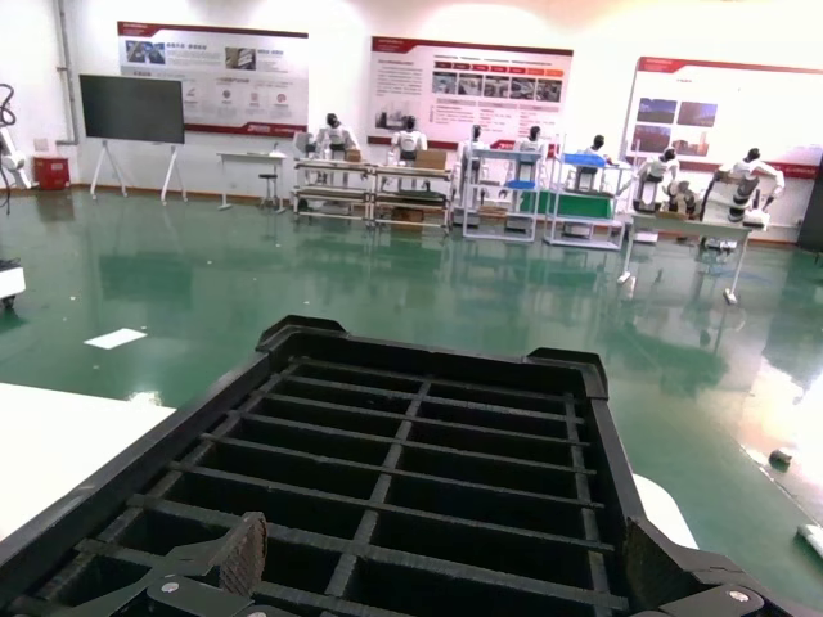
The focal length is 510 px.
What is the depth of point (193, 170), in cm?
664.8
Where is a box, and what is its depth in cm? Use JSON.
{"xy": [49, 167], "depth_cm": 642.5}
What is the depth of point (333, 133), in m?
6.174
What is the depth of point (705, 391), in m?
2.624
